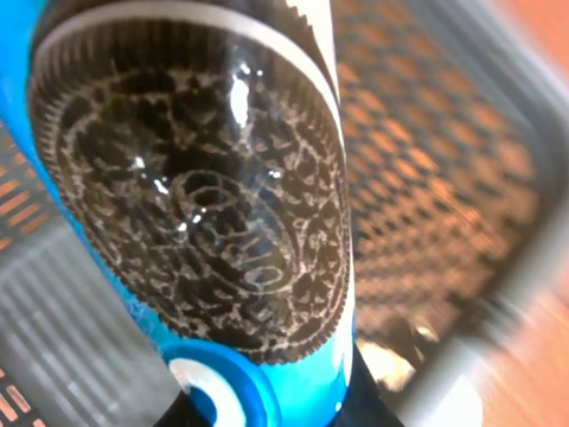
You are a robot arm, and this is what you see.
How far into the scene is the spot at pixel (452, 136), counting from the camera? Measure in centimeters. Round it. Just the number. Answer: 31
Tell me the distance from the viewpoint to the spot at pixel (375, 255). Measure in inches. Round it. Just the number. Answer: 15
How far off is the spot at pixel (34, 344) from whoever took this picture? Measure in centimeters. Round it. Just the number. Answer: 34
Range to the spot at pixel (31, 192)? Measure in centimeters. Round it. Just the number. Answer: 32
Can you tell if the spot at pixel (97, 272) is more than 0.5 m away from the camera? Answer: No.
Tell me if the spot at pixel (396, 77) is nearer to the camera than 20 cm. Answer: No.
